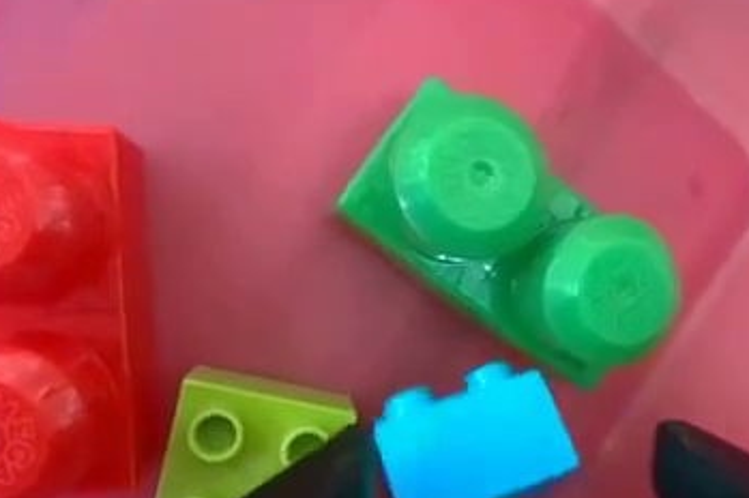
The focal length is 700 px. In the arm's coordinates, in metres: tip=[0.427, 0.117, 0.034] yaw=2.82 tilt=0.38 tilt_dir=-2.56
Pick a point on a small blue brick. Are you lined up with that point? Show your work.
Small blue brick: at (477, 447)
Spot straight below the gripper: (491, 429)
Error right in the picture: about -0.002 m
Error up in the picture: about -0.003 m
Picture right, in the arm's axes = (cos(yaw), sin(yaw)) = (cos(2.82), sin(2.82)) = (-0.949, 0.316)
Picture up, in the arm's axes = (-sin(yaw), cos(yaw)) = (-0.316, -0.949)
Move = error right * picture right + error up * picture up = -0.002 * (-0.949, 0.316) + (-0.003) * (-0.316, -0.949) = (0.003, 0.002) m
New position = tip + move = (0.427, 0.117) + (0.003, 0.002) = (0.430, 0.119) m
Distance to move = sqrt(0.003^2 + 0.002^2) = 0.004 m
Lined up (within 0.02 m)? 0.004 < 0.02, so yes
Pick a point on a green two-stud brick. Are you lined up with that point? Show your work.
Green two-stud brick: at (513, 237)
Spot straight below the gripper: (491, 429)
Error right in the picture: about 0.001 m
Error up in the picture: about 0.034 m
Picture right, in the arm's axes = (cos(yaw), sin(yaw)) = (cos(2.82), sin(2.82)) = (-0.949, 0.316)
Picture up, in the arm's axes = (-sin(yaw), cos(yaw)) = (-0.316, -0.949)
Move = error right * picture right + error up * picture up = 0.001 * (-0.949, 0.316) + 0.034 * (-0.316, -0.949) = (-0.012, -0.032) m
New position = tip + move = (0.427, 0.117) + (-0.012, -0.032) = (0.415, 0.085) m
Distance to move = sqrt((-0.012)^2 + (-0.032)^2) = 0.034 m
Lined up (within 0.02 m)? 0.034 >= 0.02, so no
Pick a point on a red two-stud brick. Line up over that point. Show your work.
Red two-stud brick: at (1, 344)
Spot straight below the gripper: (491, 429)
Error right in the picture: about -0.077 m
Error up in the picture: about 0.017 m
Picture right, in the arm's axes = (cos(yaw), sin(yaw)) = (cos(2.82), sin(2.82)) = (-0.949, 0.316)
Picture up, in the arm's axes = (-sin(yaw), cos(yaw)) = (-0.316, -0.949)
Move = error right * picture right + error up * picture up = -0.077 * (-0.949, 0.316) + 0.017 * (-0.316, -0.949) = (0.068, -0.040) m
New position = tip + move = (0.427, 0.117) + (0.068, -0.040) = (0.495, 0.077) m
Distance to move = sqrt(0.068^2 + (-0.040)^2) = 0.079 m
Lined up before moving (within 0.02 m)? 0.079 >= 0.02, so no
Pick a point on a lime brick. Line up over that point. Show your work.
Lime brick: at (247, 451)
Spot straight below the gripper: (491, 429)
Error right in the picture: about -0.043 m
Error up in the picture: about -0.004 m
Picture right, in the arm's axes = (cos(yaw), sin(yaw)) = (cos(2.82), sin(2.82)) = (-0.949, 0.316)
Picture up, in the arm's axes = (-sin(yaw), cos(yaw)) = (-0.316, -0.949)
Move = error right * picture right + error up * picture up = -0.043 * (-0.949, 0.316) + (-0.004) * (-0.316, -0.949) = (0.042, -0.010) m
New position = tip + move = (0.427, 0.117) + (0.042, -0.010) = (0.469, 0.107) m
Distance to move = sqrt(0.042^2 + (-0.010)^2) = 0.043 m
Lined up before moving (within 0.02 m)? 0.043 >= 0.02, so no
